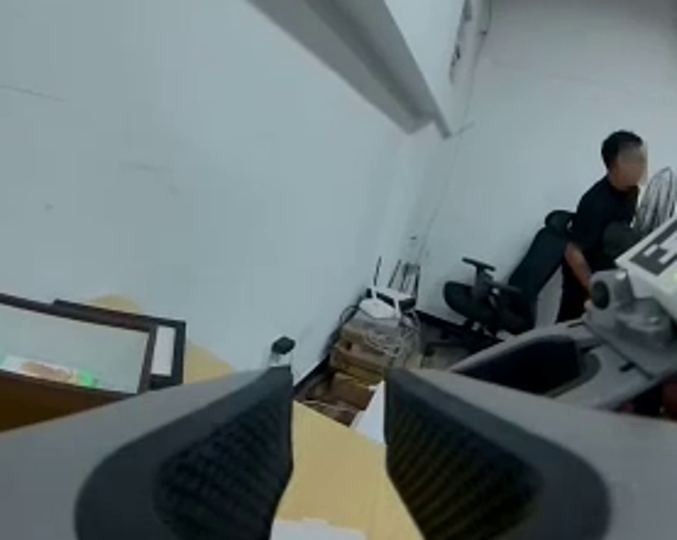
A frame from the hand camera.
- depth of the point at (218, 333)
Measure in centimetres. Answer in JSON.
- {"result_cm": 95}
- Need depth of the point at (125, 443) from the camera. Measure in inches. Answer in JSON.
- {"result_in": 3}
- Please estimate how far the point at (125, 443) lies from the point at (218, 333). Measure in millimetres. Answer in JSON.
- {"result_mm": 929}
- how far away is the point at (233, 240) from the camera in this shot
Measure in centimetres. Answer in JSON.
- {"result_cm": 86}
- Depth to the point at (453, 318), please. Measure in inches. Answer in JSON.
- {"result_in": 110}
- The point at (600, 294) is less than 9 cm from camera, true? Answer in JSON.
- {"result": false}
